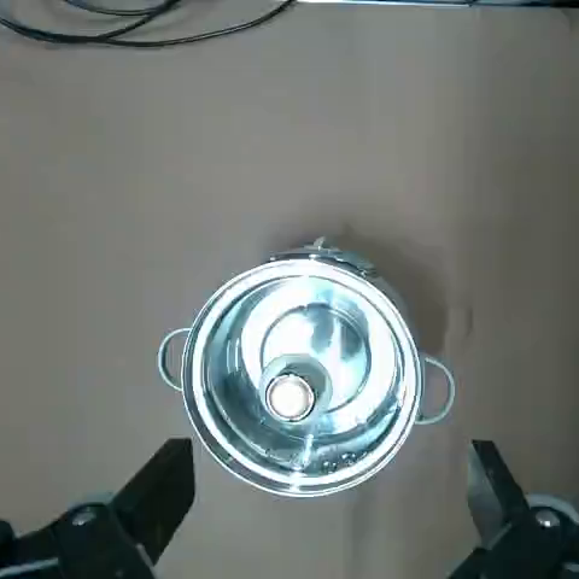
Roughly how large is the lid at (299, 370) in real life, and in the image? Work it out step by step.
True size ≈ 23.9 cm
Opposite edges: (260, 266), (343, 488)
Apparent size = √((343 − 260)² + (488 − 266)²) = 237 px
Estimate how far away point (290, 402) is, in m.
0.417
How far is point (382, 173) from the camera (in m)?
0.584
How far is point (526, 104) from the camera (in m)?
0.567
